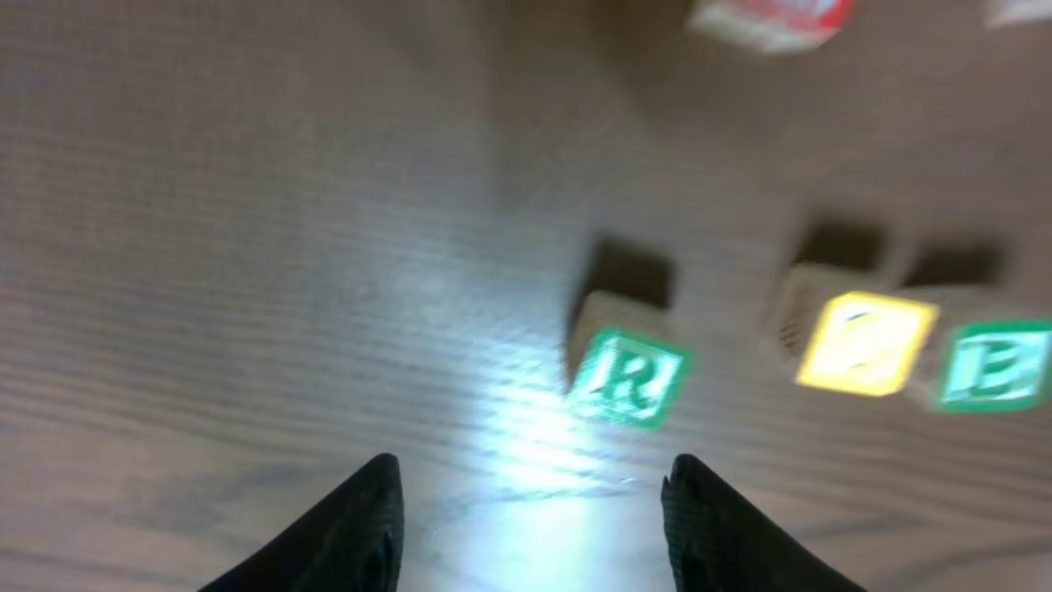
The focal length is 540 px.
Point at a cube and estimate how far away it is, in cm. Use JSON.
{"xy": [630, 364], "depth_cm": 15.9}
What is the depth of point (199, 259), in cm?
18.0
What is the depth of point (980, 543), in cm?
22.1
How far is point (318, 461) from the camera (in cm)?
20.8
